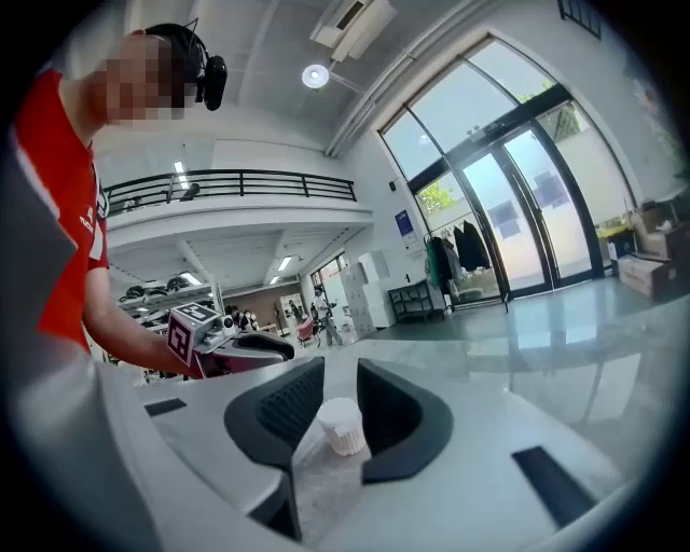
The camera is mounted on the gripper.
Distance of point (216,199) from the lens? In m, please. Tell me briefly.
That's 1.84 metres.

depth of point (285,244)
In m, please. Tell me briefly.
3.61 metres, roughly.

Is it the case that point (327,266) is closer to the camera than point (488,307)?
Nope

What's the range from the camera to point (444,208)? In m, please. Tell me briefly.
The camera is 2.40 metres from point (444,208).

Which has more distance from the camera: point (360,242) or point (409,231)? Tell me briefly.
It would be point (360,242).

